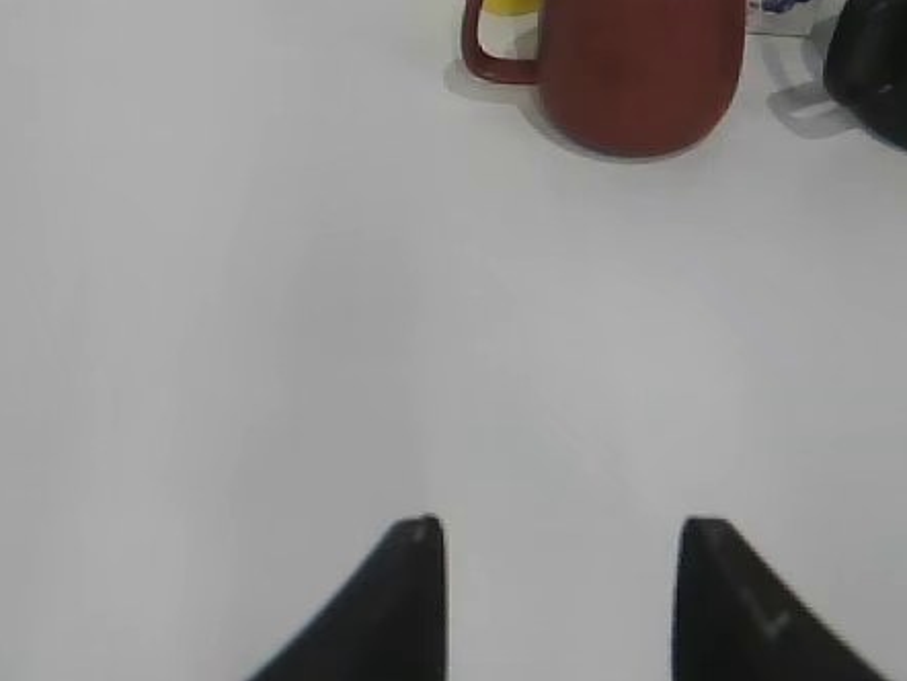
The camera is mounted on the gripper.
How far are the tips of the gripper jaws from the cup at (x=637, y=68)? ~31.0 centimeters
